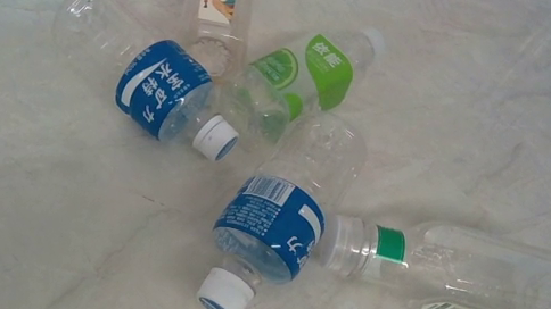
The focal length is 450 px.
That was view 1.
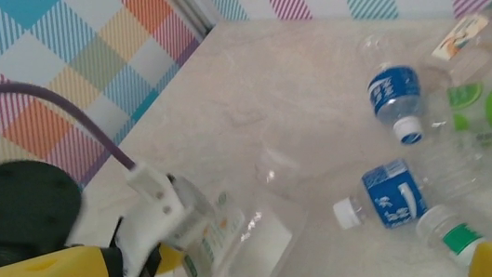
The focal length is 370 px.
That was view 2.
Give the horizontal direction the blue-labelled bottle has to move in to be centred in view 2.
left

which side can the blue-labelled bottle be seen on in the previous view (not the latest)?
left

